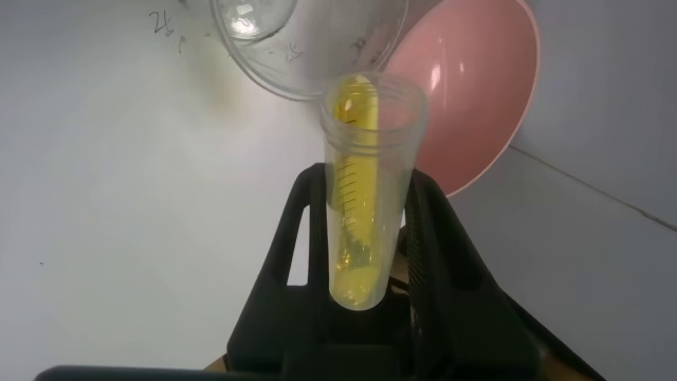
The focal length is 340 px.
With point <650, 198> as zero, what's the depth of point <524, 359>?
-243 mm
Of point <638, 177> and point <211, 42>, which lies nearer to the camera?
point <211, 42>
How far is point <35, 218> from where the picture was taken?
211 mm
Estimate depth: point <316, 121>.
272 mm
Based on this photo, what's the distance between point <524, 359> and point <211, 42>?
220 mm
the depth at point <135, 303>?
279 mm
